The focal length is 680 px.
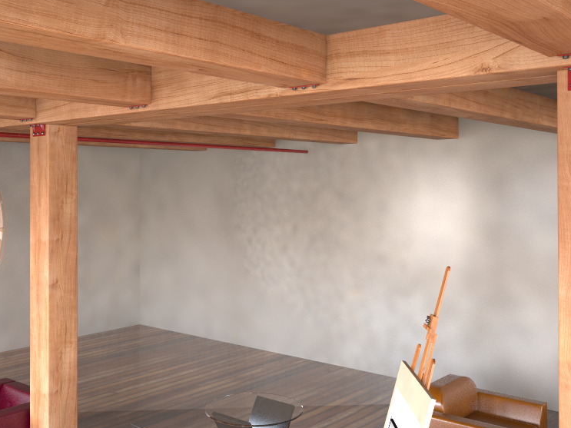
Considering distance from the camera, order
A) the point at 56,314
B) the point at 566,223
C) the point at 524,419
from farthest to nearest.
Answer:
the point at 524,419
the point at 56,314
the point at 566,223

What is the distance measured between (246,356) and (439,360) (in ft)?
9.58

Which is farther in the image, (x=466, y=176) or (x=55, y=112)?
(x=466, y=176)

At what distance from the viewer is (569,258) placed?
310 centimetres

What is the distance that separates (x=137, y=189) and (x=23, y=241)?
2428 mm

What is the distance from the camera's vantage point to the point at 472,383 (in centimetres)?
667

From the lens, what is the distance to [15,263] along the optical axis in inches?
412

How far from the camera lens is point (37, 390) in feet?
19.2

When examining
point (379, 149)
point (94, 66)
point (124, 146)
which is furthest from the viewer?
point (124, 146)

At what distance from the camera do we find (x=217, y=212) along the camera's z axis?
11.1 meters

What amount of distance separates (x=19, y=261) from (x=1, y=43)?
7436mm

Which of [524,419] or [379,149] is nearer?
[524,419]

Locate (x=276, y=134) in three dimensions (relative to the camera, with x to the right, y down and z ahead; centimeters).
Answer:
(-11, -95, 802)

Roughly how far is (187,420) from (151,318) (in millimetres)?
4992

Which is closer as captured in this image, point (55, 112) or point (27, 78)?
point (27, 78)

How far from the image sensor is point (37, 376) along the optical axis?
584 cm

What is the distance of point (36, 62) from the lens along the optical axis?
3935 mm

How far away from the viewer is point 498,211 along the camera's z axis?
8245mm

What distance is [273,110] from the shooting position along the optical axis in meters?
5.68

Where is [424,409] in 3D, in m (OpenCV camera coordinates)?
(0.66, 0.93, 3.33)

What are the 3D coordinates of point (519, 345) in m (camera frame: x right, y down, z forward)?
(2.73, 1.52, 8.16)

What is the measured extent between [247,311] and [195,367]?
1.51 m

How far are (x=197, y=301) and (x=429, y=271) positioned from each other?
14.2ft
